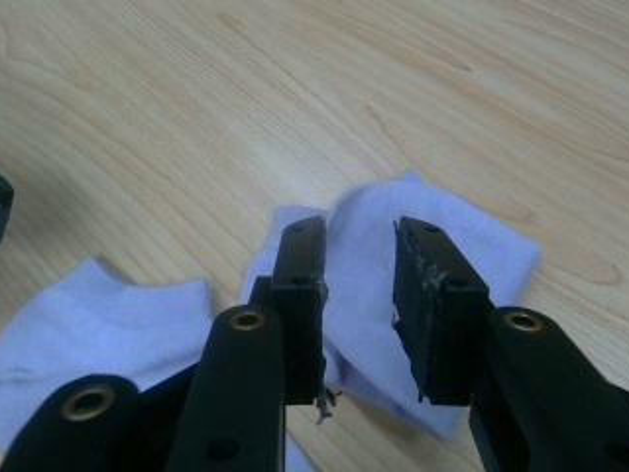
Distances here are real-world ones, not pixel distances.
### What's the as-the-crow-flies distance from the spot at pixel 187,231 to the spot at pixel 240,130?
Approx. 6.1 centimeters

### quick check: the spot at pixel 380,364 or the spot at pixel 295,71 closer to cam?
The spot at pixel 380,364

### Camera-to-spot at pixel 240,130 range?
Approx. 22.1 centimeters

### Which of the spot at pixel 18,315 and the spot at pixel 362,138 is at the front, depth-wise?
The spot at pixel 18,315

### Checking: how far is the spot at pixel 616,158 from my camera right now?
Approx. 20.3 centimeters

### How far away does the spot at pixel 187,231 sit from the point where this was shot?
Approx. 19.6 centimeters

